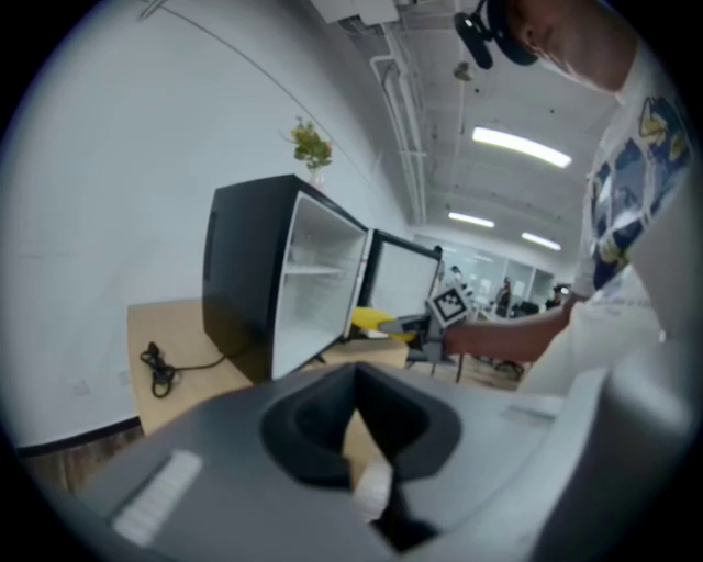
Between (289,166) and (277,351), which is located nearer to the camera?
(277,351)

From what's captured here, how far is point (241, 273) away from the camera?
0.312 m

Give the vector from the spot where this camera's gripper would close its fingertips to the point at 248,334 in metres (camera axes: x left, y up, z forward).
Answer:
(0.236, -0.063, 0.207)

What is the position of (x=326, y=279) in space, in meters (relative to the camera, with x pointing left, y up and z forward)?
(0.112, 0.007, 0.683)

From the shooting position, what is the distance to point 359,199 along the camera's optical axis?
215.0 cm

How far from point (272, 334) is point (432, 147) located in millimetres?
4458

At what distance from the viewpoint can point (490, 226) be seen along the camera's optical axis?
435.8 cm

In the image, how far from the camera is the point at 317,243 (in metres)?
0.689

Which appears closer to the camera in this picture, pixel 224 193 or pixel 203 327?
pixel 224 193

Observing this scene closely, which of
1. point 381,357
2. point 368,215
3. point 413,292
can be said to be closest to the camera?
point 381,357

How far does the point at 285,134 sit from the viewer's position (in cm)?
89.6

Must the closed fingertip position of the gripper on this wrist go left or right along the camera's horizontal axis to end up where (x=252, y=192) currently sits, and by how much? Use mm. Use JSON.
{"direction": "left", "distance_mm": 219}

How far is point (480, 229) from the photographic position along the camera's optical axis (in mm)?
4504

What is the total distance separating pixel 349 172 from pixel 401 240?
5.247 ft

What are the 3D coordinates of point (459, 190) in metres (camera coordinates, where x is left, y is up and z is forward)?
(-3.081, 2.642, 3.995)

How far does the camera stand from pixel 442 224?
5.073m

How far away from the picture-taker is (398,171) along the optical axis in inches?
133.33

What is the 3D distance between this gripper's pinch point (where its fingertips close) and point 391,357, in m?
0.635

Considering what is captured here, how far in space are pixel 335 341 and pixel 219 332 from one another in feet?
1.329

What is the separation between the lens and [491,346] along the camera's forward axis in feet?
0.845

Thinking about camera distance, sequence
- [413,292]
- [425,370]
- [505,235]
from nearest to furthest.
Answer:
[413,292] → [425,370] → [505,235]

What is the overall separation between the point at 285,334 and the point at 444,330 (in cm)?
49.1

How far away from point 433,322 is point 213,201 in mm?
647

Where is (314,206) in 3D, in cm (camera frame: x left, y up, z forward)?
(8.5, 16.2, 33.8)

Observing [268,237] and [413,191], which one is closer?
[268,237]

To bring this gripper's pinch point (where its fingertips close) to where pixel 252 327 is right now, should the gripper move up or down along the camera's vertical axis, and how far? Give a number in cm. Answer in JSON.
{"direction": "down", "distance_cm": 4.5}

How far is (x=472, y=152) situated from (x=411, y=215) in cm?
308.0
